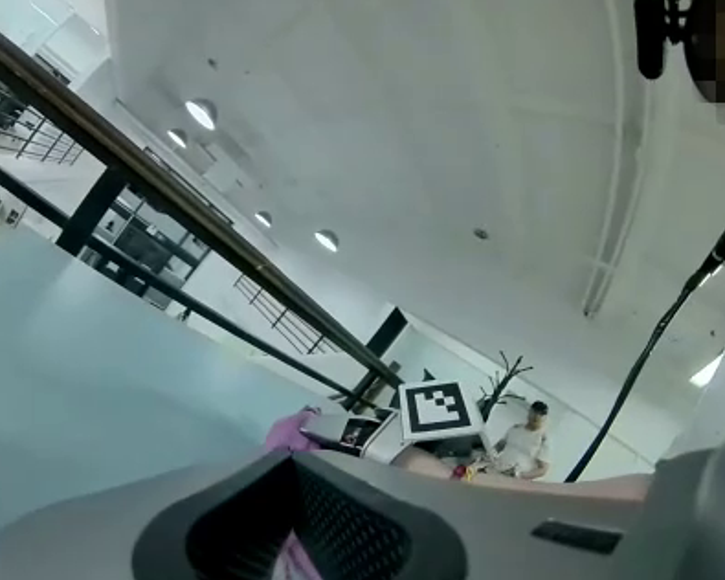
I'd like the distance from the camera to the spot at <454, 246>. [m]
About 4.34m.

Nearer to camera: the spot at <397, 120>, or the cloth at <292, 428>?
The cloth at <292, 428>.

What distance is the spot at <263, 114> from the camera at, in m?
About 3.63m.

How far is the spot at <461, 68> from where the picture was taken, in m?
About 2.25m.

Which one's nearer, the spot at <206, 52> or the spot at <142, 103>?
The spot at <206, 52>.

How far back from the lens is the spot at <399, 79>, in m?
About 2.61m.

